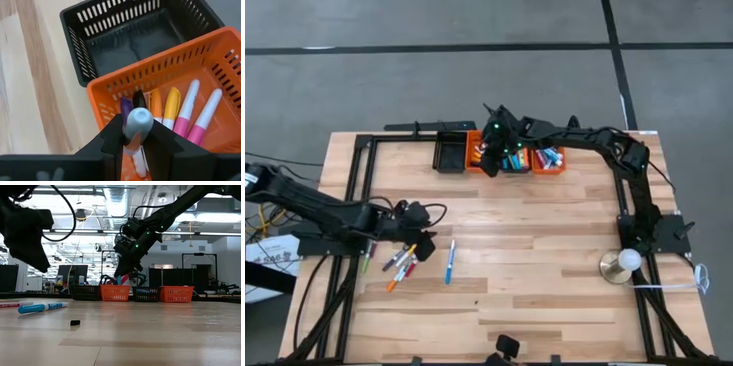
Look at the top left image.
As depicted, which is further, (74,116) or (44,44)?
(44,44)

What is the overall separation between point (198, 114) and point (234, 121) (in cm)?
3.6

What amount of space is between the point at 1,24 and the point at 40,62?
127 millimetres

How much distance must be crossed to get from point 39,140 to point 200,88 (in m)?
0.21

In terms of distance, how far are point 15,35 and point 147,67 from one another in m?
0.24

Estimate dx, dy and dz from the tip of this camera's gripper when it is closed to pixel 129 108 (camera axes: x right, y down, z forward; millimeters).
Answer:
(3, 2, 81)

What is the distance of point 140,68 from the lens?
16.2cm

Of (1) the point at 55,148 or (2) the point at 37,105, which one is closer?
(1) the point at 55,148

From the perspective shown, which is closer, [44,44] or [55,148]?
[55,148]

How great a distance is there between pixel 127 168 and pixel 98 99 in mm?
72

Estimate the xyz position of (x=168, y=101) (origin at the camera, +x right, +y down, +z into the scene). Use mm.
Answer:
(55, 12, 186)

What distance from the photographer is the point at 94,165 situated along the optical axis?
3.5 centimetres

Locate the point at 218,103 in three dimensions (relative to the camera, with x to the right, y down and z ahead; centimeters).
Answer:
(10.7, 1.4, 18.0)

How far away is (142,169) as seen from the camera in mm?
167

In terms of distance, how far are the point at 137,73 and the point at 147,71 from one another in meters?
0.01

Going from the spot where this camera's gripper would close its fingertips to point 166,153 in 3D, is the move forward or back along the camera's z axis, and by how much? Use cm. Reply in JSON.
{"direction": "back", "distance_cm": 4.5}

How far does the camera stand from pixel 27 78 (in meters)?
0.24

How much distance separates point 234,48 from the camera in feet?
0.52

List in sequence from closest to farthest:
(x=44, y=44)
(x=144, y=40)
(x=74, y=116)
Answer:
(x=74, y=116) < (x=144, y=40) < (x=44, y=44)

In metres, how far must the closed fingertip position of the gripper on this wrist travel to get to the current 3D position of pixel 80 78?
0.08

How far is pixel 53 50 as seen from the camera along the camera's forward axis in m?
0.25

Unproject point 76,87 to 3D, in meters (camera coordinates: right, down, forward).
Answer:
(-0.060, -0.004, 0.223)

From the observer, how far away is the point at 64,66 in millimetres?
237

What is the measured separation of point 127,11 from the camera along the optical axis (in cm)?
22.8

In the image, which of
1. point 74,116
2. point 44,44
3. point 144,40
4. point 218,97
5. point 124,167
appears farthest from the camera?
point 44,44

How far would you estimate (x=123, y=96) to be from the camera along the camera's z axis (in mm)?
198

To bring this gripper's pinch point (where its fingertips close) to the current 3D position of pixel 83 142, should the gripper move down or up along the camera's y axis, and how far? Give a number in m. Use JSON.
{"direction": "down", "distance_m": 0.044}
